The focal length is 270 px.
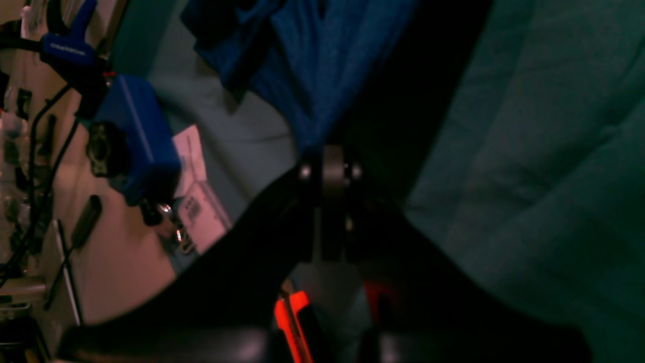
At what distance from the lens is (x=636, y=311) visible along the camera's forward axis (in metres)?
0.113

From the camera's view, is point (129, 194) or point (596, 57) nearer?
point (596, 57)

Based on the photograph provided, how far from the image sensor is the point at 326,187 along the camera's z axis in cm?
9.4

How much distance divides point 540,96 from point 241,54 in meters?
0.214

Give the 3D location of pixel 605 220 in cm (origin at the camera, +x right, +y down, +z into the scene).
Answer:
(12.2, 1.6, 11.8)

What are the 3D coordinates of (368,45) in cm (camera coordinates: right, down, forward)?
(1.8, -6.2, 12.1)

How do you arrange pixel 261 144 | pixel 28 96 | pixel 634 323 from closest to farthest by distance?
pixel 634 323 → pixel 261 144 → pixel 28 96

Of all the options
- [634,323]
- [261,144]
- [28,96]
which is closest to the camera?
[634,323]

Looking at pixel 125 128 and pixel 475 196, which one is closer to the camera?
pixel 475 196

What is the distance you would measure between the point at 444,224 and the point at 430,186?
23mm

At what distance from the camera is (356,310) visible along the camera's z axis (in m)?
0.187

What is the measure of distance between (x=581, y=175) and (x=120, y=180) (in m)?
0.388

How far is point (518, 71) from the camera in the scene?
13.4cm

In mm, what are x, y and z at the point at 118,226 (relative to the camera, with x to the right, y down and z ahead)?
(-312, 62, 404)

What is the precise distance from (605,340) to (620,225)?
0.052 metres

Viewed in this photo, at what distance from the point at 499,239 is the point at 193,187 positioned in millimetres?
256

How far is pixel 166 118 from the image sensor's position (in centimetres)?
31.7

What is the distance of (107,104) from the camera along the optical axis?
0.313 m

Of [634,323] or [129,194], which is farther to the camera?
[129,194]

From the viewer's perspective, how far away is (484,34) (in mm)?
142

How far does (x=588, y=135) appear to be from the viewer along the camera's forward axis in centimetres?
12.0

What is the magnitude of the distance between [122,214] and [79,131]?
218 mm

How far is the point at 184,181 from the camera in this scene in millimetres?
302
